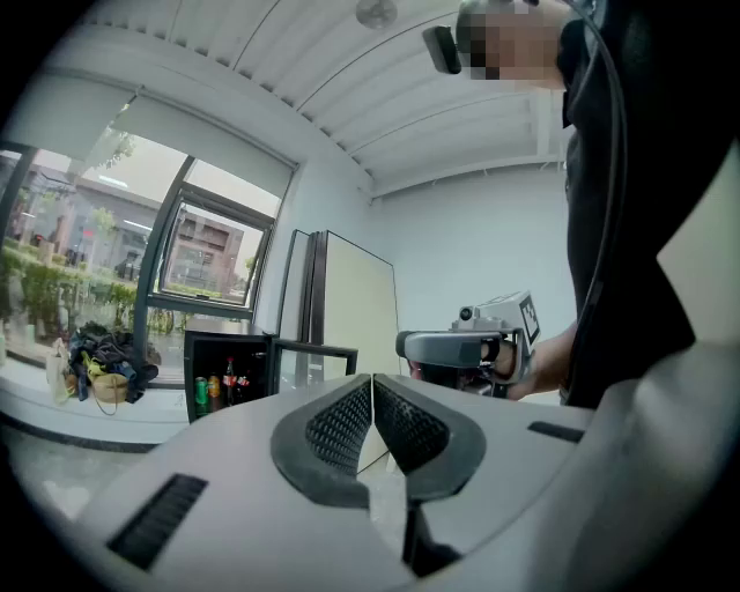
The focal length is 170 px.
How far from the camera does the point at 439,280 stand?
147.7 cm

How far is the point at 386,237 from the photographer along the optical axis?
1.904m

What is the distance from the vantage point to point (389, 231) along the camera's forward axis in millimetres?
1900

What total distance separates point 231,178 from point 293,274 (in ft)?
3.393

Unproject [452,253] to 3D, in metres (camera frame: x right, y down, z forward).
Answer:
(0.740, -0.341, 1.441)

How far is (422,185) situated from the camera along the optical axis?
67.91 inches

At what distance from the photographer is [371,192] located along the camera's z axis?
198.8cm

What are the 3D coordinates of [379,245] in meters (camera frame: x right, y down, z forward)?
(0.118, -0.531, 1.943)

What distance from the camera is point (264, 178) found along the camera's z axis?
124.1 centimetres

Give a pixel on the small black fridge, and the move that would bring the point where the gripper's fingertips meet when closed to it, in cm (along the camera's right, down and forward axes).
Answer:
(221, 372), offset (-74.3, 34.9, 55.1)

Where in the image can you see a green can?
(199, 392)

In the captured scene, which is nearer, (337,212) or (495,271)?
(495,271)

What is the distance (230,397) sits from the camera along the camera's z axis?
2.126ft

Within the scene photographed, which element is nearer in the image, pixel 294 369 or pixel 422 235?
pixel 294 369

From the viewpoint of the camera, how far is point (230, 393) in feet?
2.120

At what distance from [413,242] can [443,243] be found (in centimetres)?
31.1

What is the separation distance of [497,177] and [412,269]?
1.253m

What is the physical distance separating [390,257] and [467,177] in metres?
1.170
